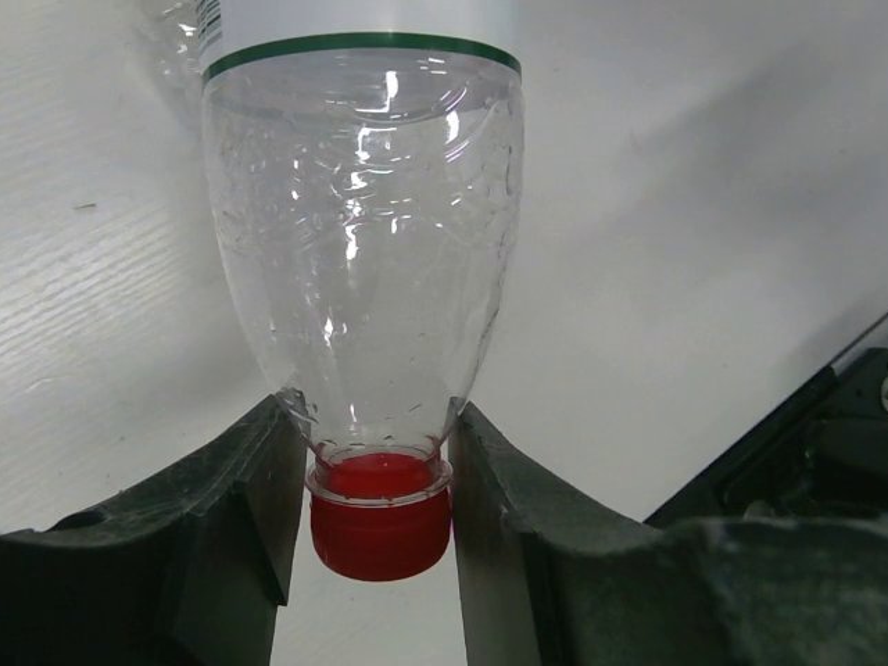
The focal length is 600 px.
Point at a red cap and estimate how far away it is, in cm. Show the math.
Location: (380, 540)
Opposite edges: (380, 454), (380, 580)
Apparent span = 580 - 454 = 126 px
Physical span ≈ 2.1 cm
Depth = focal length * physical span / apparent span = 600 * 2.1 / 126 = 10.0 cm
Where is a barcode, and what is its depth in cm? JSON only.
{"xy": [212, 27], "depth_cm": 9.6}
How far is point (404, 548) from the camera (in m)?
0.103
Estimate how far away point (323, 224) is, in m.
0.095
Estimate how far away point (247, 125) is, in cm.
9.5
